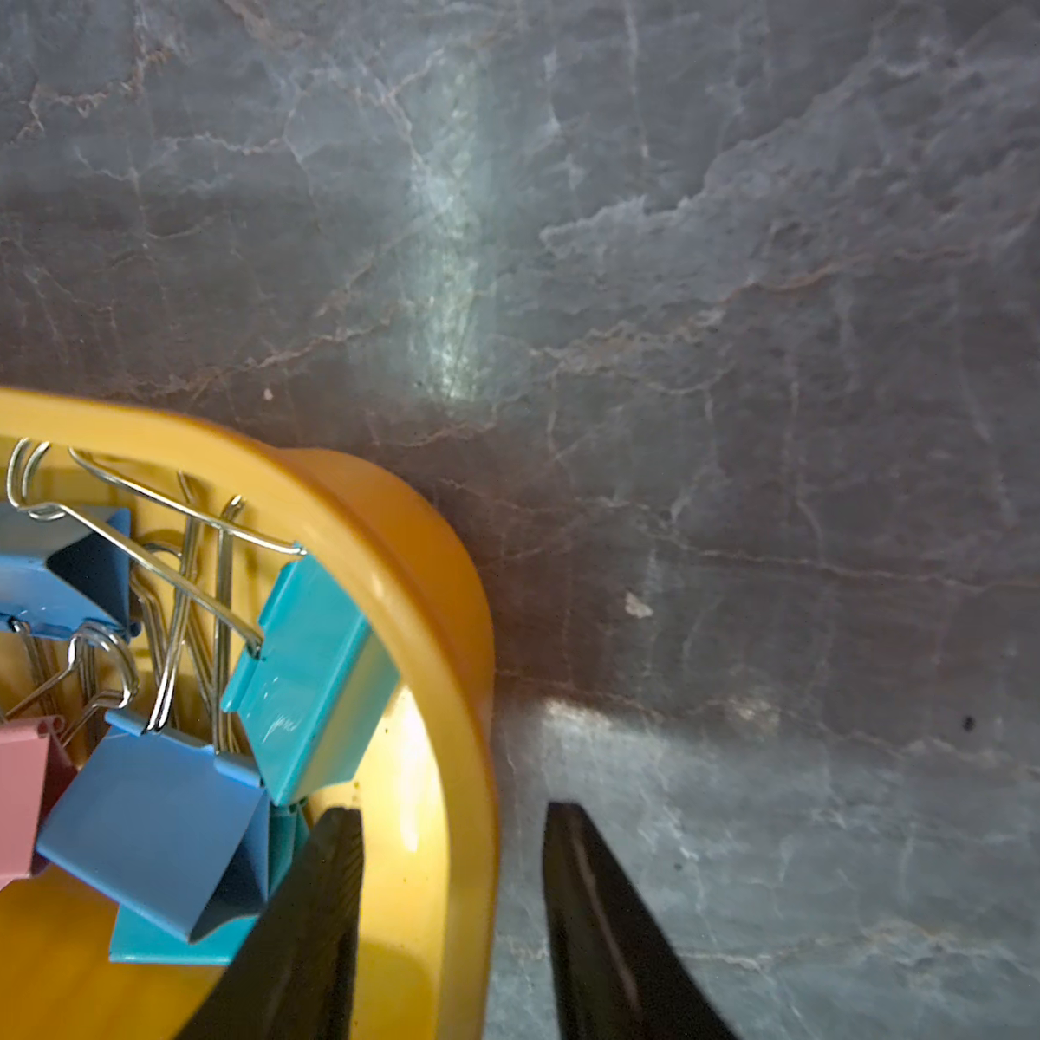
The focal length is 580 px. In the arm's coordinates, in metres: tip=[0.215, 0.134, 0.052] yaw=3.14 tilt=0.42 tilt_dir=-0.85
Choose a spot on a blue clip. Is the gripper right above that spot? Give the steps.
Blue clip: pixel (308, 695)
Where the gripper would land: (500, 715)
Offset right in the image ≈ -0.033 m
Offset up in the image ≈ 0.014 m
Image right, in the arm's axes = (cos(yaw), sin(yaw)) = (cos(3.14), sin(3.14)) = (-1.000, 0.002)
Image up, in the arm's axes = (-sin(yaw), cos(yaw)) = (-0.002, -1.000)
Move = offset right * image right + offset up * image up = -0.033 * (-1.000, 0.002) + 0.014 * (-0.002, -1.000) = (0.033, -0.014) m
Target = tip + move = (0.215, 0.134) + (0.033, -0.014) = (0.248, 0.120) m
Distance to move = sqrt(0.033^2 + (-0.014)^2) = 0.036 m
Lined up (within 0.02 m)? 0.036 >= 0.02, so no
